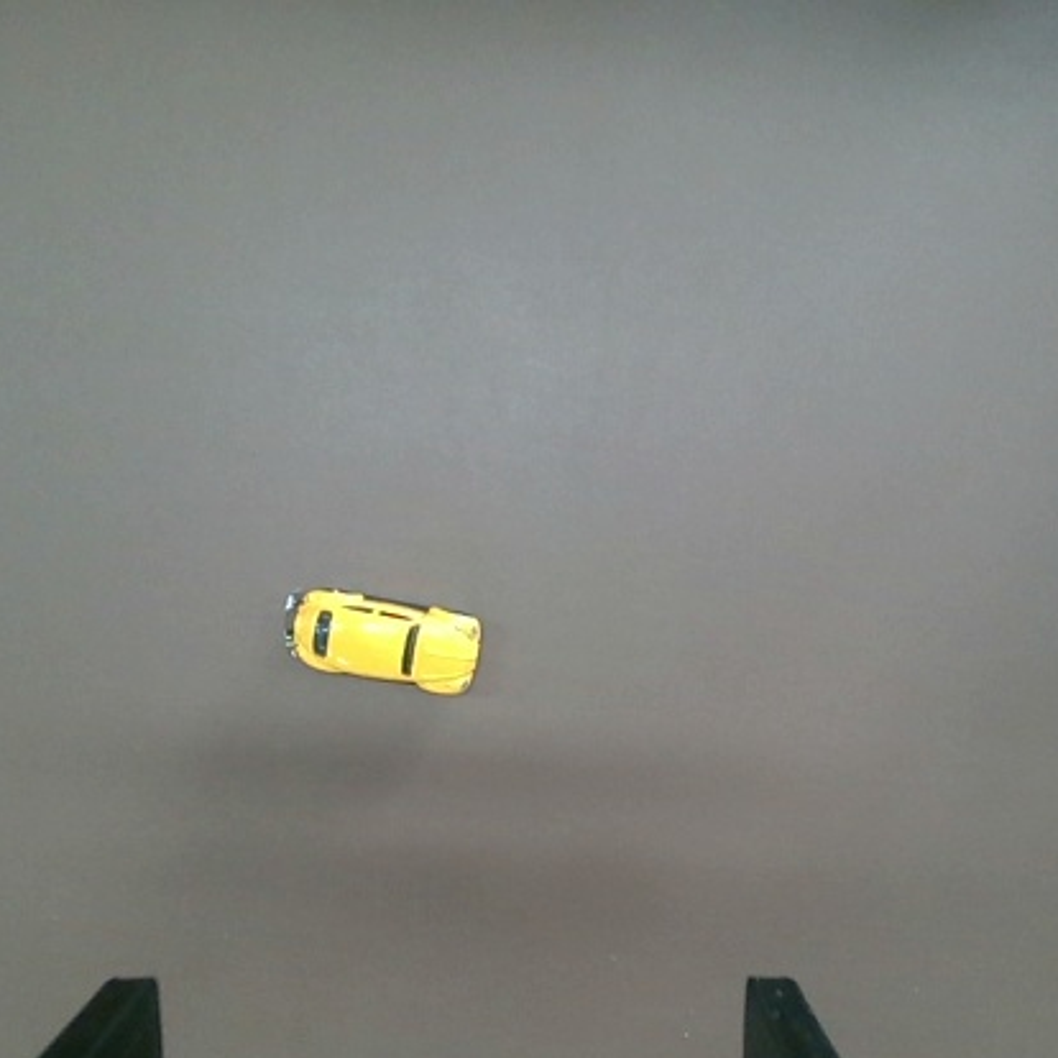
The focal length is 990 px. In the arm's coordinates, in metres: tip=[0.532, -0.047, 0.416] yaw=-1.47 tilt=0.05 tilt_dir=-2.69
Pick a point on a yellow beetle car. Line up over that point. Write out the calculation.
Yellow beetle car: at (338, 632)
Going straight down, the gripper lands at: (489, 633)
Offset right in the picture ~ -0.083 m
Offset up in the picture ~ 0.007 m
Picture right, in the arm's axes = (cos(yaw), sin(yaw)) = (cos(-1.47), sin(-1.47)) = (0.101, -0.995)
Picture up, in the arm's axes = (-sin(yaw), cos(yaw)) = (0.995, 0.101)
Move = offset right * picture right + offset up * picture up = -0.083 * (0.101, -0.995) + 0.007 * (0.995, 0.101) = (-0.001, 0.083) m
Goal = tip + move = (0.532, -0.047) + (-0.001, 0.083) = (0.531, 0.036) m
Distance to move = sqrt((-0.001)**2 + 0.083**2) = 0.083 m
Already lined up (within 0.02 m)? 0.083 >= 0.02, so no
